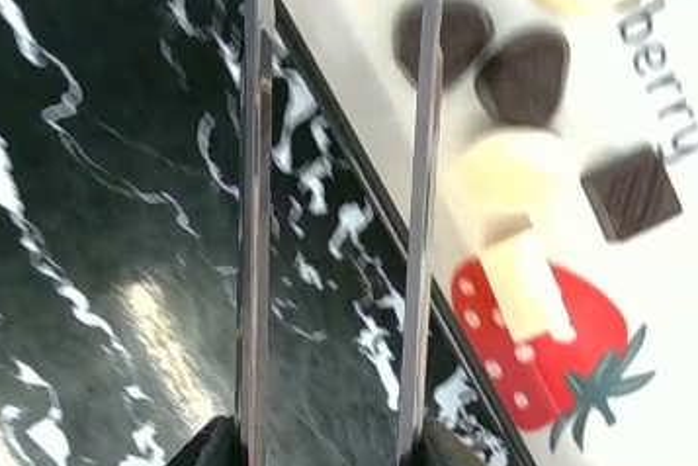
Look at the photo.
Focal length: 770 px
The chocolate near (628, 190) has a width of 2.6 cm.
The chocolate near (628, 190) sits 26.0 cm from the camera.
